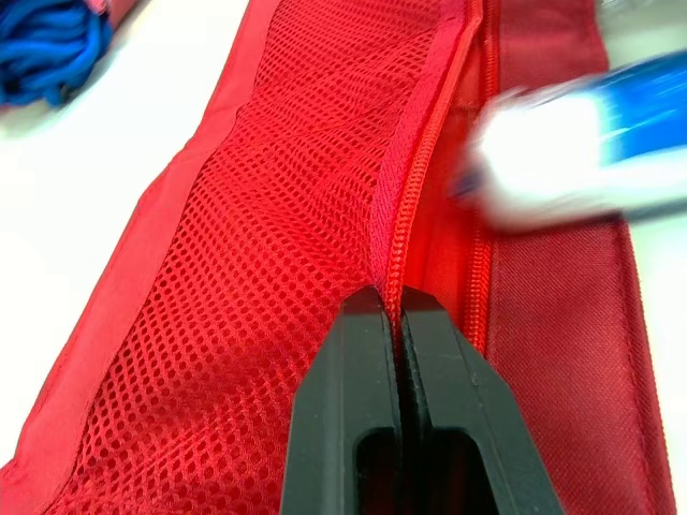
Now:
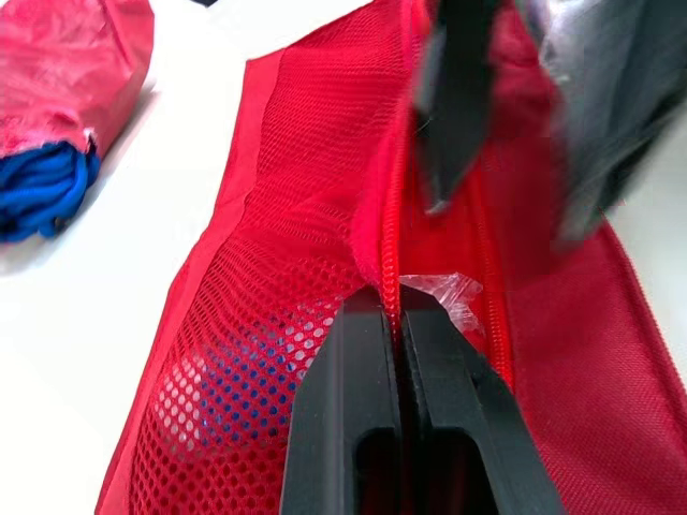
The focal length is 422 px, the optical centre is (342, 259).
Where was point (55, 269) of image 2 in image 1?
[65, 132]
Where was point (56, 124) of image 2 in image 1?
out of view
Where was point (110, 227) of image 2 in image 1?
[127, 94]
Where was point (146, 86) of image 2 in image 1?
out of view
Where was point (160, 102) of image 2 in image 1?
out of view
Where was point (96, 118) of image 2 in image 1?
out of view
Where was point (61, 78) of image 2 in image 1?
out of view
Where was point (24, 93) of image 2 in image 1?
out of view
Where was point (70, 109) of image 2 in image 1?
out of view
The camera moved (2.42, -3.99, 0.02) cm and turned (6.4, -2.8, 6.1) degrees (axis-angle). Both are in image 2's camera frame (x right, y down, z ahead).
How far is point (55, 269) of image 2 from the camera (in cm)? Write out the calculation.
Same point in image 1: (65, 132)
Lens distortion: small
Corrected for the turn = (65, 132) rotated by (-6.4, 2.8, -6.1) degrees = (91, 212)
Parallax in y = 212 - 269 = -57 px
Pixels from centre = 212 - 259 = -47 px
Depth = (focal length * move down - pixels from centre * move ahead) / parallax = (422 * (-3.99) - (-47) * 0.02) / (-57) = (-1683.78 - (-0.94)) / (-57) = -1682.84 / (-57) = 29.5 cm
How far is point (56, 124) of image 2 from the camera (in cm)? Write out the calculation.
Same point in image 1: out of view, so can't triangulate
Depth ≈ 31.6 cm
